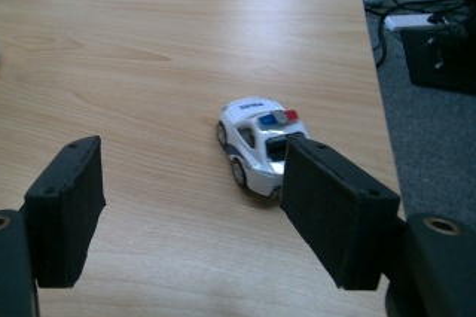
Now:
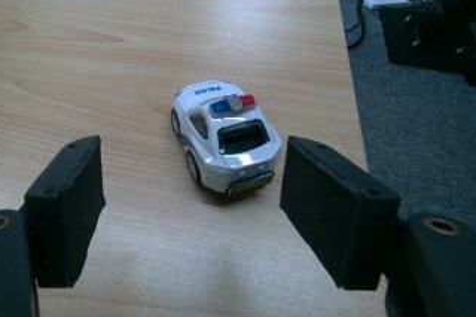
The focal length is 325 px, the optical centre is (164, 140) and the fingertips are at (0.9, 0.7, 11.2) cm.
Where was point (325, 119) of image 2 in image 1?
[356, 135]
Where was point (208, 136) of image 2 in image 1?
[256, 145]
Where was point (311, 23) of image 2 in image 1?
[341, 46]
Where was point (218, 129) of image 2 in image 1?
[266, 140]
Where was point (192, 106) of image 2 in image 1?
[239, 119]
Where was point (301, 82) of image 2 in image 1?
[334, 101]
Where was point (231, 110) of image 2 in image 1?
[277, 123]
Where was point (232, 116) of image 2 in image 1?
[277, 129]
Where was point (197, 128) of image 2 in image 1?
[244, 139]
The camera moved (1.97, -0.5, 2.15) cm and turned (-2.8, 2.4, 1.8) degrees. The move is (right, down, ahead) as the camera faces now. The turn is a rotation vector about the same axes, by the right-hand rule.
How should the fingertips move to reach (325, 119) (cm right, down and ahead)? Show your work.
Same point in image 1: (356, 135)
Lens distortion: small, but the shift is too small to rely on once the turn is undone
Estimated depth ≈ 18.7 cm
Right of the camera = (x − centre x) × depth ÷ focal length = (325 − 164) × 18.7 ÷ 325 = 9.3 cm
Down from the camera = (y − centre y) × depth ÷ focal length = (119 − 140) × 18.7 ÷ 325 = -1.2 cm
Offset = (right, down, depth) − fingertips = (9.3, -1.2, 18.7) − (0.9, 0.7, 11.2) = (8.4, -1.9, 7.5) cm
Between the fingers? no
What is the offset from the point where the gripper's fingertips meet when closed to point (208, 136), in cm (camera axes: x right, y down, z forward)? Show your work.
Same point in image 1: (256, 145)
Lens distortion: small
Corrected for the turn = (256, 145) rotated by (2.8, -2.4, -1.8) degrees = (241, 126)
Shift in x = 241 − 208 = 33 px
Pixels from centre = 241 − 164 = 77 px
Depth = (focal length × move right − pixels from centre × move ahead) ÷ shift = (325 × 1.97 − 77 × 2.15) ÷ 33 = (640.25 − 165.55) ÷ 33 = 474.7 ÷ 33 = 14.4 cm
Right of the camera = (x − centre x) × depth ÷ focal length = (208 − 164) × 14.4 ÷ 325 = 1.9 cm
Down from the camera = (y − centre y) × depth ÷ focal length = (136 − 140) × 14.4 ÷ 325 = -0.2 cm
Offset = (right, down, depth) − fingertips = (1.9, -0.2, 14.4) − (0.9, 0.7, 11.2) = (1.0, -0.9, 3.2) cm
Between the fingers? no
